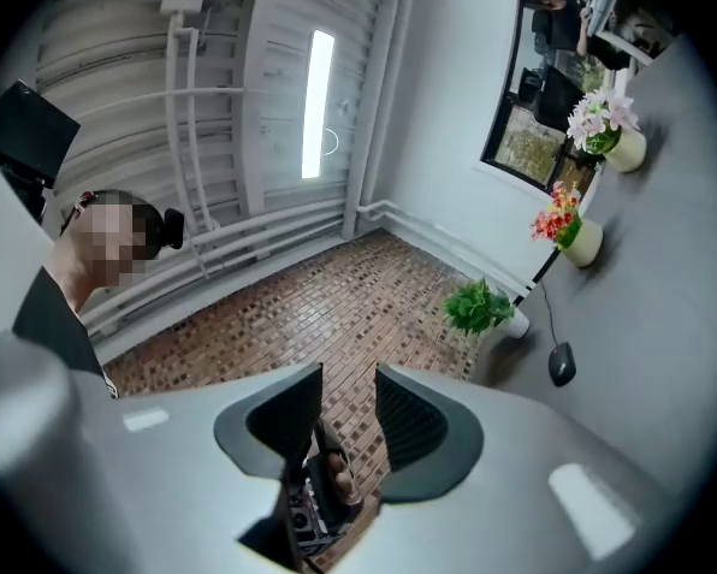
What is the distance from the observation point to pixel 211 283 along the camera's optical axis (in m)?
1.454

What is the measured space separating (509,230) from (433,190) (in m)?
1.013

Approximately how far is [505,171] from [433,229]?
108.9 centimetres

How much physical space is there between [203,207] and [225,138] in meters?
0.677

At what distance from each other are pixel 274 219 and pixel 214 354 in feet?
4.085

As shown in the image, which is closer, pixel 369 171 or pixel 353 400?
pixel 353 400

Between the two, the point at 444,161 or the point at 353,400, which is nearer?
the point at 353,400

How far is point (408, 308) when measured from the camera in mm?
1733

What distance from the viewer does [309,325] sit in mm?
1405

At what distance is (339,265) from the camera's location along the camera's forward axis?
2015mm

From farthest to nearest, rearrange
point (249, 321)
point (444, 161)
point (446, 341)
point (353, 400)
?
1. point (444, 161)
2. point (446, 341)
3. point (249, 321)
4. point (353, 400)

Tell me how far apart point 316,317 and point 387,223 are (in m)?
1.974

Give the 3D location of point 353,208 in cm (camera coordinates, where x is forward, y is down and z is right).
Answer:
(215.9, -98.4, -6.5)

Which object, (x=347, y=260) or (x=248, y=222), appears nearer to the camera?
(x=248, y=222)

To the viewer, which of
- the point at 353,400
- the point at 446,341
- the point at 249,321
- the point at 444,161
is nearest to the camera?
the point at 353,400

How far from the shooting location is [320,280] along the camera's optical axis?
1.780 meters

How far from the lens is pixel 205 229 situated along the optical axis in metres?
1.260

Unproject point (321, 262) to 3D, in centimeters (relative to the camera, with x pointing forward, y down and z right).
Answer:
(198.7, -26.8, -41.0)

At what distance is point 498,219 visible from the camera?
5.525 feet

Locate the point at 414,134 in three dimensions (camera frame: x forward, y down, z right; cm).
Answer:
(177.9, -188.8, 71.5)

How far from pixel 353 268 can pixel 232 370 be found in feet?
4.839

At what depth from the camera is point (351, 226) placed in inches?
91.03

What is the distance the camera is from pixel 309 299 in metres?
1.593
